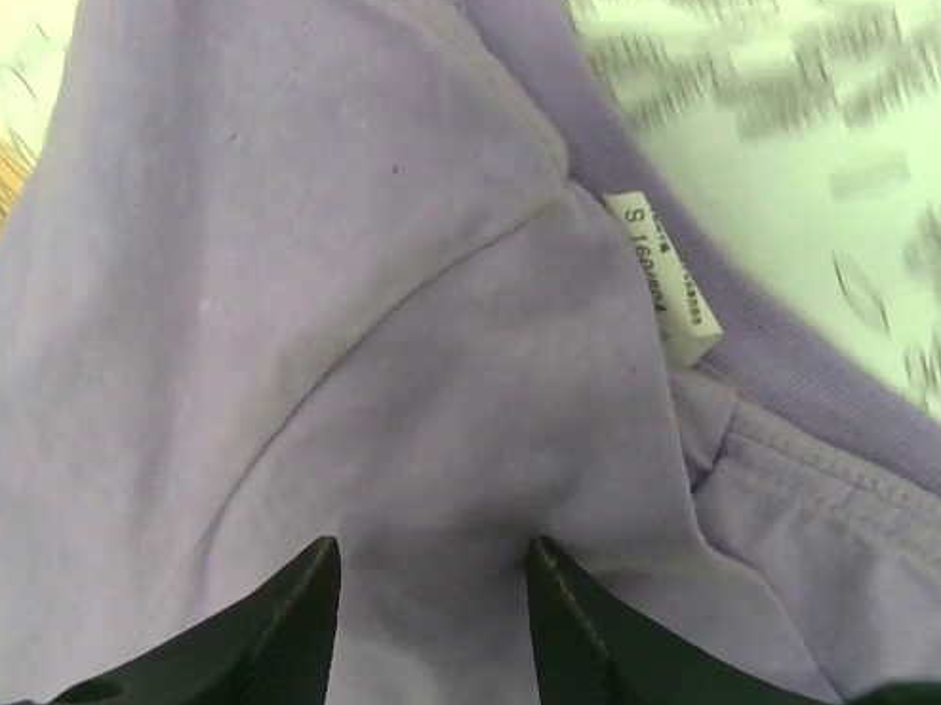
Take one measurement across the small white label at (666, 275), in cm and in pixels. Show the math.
True span ≈ 3.0 cm
Endpoints: (634, 194), (699, 357)
Span in pixels = √((699 - 634)² + (357 - 194)²) = 175 px
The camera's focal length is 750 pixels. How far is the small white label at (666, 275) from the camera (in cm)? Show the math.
Distance = focal length · true span / span in pixels = 750 · 3.0 / 175 = 12.9 cm
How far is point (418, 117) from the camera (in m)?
0.131
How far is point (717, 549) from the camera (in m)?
0.140
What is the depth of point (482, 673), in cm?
16.0
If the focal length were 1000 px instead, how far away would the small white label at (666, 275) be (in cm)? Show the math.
Distance = focal length · true span / span in pixels = 1000 · 3.0 / 175 = 17.1 cm
